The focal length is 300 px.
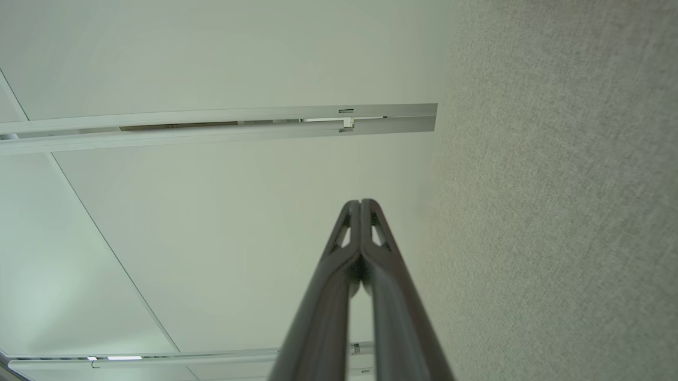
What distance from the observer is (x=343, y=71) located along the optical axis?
2.150 ft

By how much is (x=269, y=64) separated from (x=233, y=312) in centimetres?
91.6

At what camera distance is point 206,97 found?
2.262 ft

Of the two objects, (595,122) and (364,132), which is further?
(364,132)

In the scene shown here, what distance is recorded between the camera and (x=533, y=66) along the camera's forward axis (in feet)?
0.606

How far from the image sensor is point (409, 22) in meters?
0.598

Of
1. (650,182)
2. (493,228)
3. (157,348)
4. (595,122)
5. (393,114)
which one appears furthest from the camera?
(157,348)

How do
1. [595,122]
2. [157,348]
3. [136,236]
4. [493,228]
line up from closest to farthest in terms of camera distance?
[595,122]
[493,228]
[136,236]
[157,348]

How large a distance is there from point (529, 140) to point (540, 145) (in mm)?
12

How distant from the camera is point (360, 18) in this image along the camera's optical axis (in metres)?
0.596

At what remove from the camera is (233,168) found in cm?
79.1

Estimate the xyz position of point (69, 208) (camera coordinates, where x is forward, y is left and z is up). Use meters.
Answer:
(0.859, 0.776, -0.052)

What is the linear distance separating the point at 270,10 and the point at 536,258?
0.630 metres

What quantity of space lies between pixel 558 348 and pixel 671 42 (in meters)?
0.174

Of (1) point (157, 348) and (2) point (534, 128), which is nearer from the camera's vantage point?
(2) point (534, 128)

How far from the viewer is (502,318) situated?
0.237m

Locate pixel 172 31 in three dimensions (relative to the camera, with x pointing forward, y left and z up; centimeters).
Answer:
(61.0, 34.6, 33.0)

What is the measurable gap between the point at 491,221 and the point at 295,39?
1.820ft

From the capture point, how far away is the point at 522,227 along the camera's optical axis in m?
0.205

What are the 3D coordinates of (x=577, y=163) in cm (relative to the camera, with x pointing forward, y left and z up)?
(15.4, -13.1, 1.5)

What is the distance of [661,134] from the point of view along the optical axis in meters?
0.112

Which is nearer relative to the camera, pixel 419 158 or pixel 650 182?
pixel 650 182

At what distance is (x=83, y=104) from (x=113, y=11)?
24.2 centimetres
